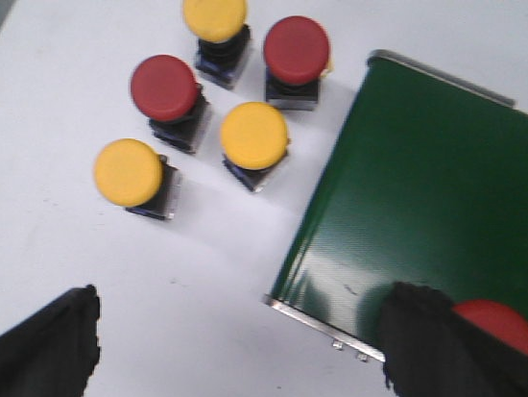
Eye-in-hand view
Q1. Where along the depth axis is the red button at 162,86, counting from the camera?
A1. 267 mm

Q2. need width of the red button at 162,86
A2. 36 mm

